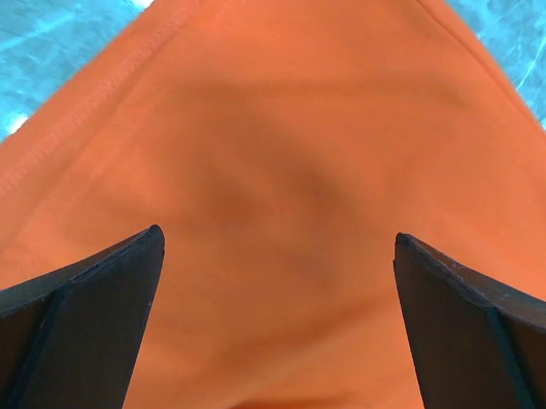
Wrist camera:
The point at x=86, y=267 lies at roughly 10.7cm from the camera.
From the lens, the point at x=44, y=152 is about 21.1cm away.
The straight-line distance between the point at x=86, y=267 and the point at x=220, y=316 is 14.9cm.
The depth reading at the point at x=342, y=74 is 22.6cm.
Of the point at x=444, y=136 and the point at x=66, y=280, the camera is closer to the point at x=66, y=280.
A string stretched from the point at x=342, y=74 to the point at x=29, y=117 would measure 16.6cm.
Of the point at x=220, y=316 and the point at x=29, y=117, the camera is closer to the point at x=29, y=117.
